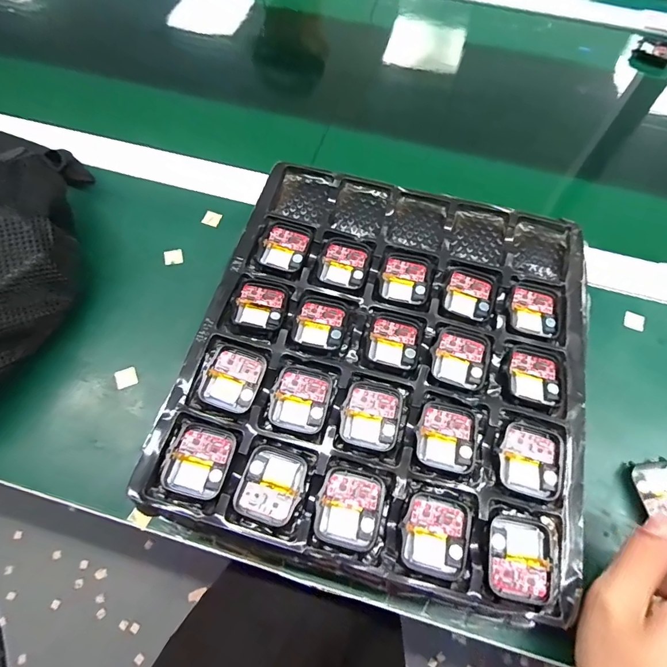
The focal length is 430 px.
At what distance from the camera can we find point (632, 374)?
364mm

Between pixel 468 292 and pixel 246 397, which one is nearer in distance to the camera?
pixel 246 397

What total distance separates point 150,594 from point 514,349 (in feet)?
3.008

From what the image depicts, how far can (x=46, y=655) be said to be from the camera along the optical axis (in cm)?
82.4

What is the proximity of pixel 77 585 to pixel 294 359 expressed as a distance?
2.985ft

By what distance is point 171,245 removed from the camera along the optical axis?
0.402m

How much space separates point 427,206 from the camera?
369 millimetres

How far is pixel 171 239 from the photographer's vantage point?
1.321 feet

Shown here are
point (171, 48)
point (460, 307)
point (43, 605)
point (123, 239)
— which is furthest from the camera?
point (171, 48)

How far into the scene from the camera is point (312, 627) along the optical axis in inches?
15.16

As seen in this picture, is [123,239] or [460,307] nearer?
[460,307]

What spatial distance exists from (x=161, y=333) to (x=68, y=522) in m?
0.764

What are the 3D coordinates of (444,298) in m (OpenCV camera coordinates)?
(0.083, -0.026, 0.323)

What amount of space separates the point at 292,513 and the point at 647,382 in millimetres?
315

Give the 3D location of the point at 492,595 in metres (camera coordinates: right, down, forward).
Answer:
(0.088, 0.146, 0.238)

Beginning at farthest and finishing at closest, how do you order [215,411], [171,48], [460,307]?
[171,48] → [460,307] → [215,411]

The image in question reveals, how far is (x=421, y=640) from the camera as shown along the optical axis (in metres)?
0.855

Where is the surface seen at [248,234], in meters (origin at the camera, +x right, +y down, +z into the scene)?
(-0.067, -0.078, 0.337)

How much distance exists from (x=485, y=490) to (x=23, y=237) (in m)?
0.371

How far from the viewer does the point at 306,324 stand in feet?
1.010

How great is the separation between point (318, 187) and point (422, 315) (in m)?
0.152

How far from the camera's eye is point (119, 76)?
1.031m

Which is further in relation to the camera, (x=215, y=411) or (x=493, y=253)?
(x=493, y=253)
